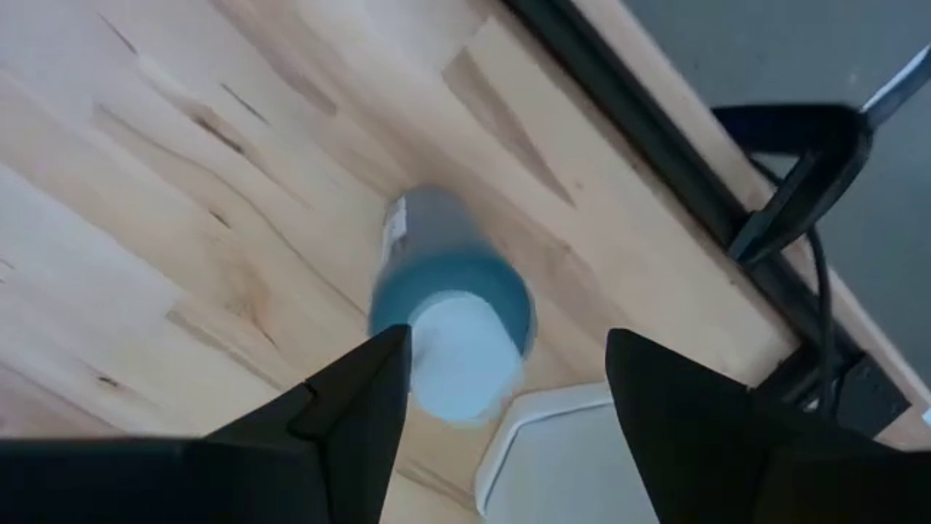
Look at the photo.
From where this photo was taken, how far away is the white cap?
[1] 7.3 inches
[2] 2.1 inches
[3] 4.8 inches
[4] 3.1 inches
3
Tell me the horizontal and vertical moves to align the end effector with the white cap.
left by 0.4 inches; down by 0.5 inches
